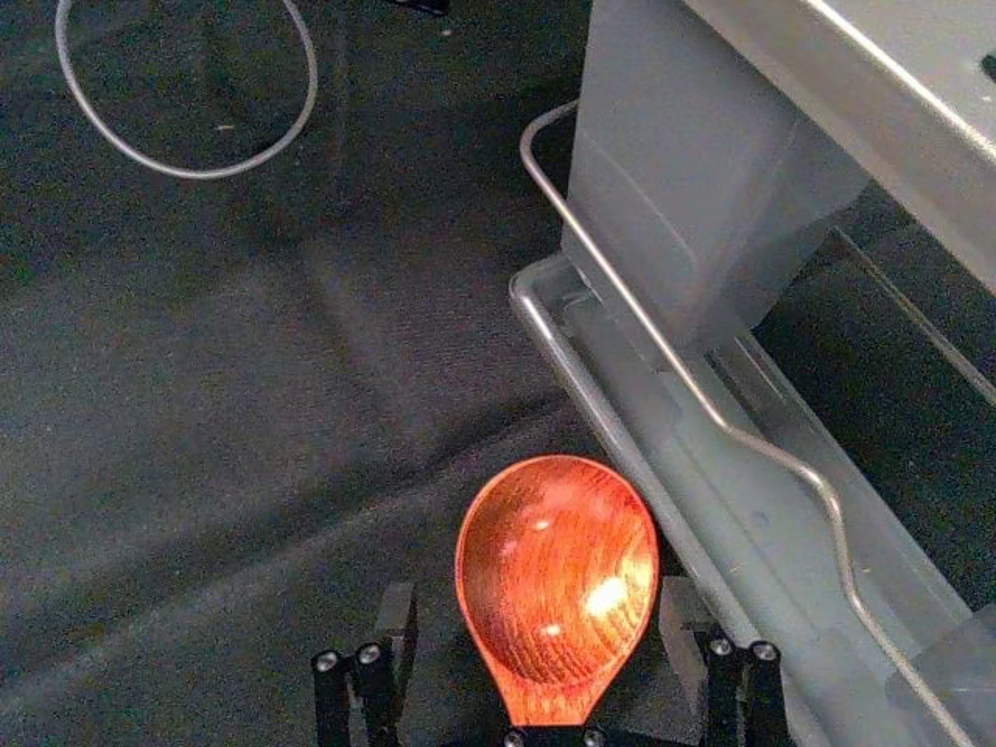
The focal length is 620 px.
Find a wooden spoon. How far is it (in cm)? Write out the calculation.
Position in the image: (557, 537)
Edge pixels: (456, 590), (654, 590)
Size in the image = 654 - 456 = 198 px
Real size ≈ 5.9 cm
Distance = focal length · real size / size in the image = 620 · 5.9 / 198 = 18.5 cm
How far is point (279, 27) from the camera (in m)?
0.317
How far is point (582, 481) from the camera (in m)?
0.192
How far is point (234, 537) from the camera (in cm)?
21.0
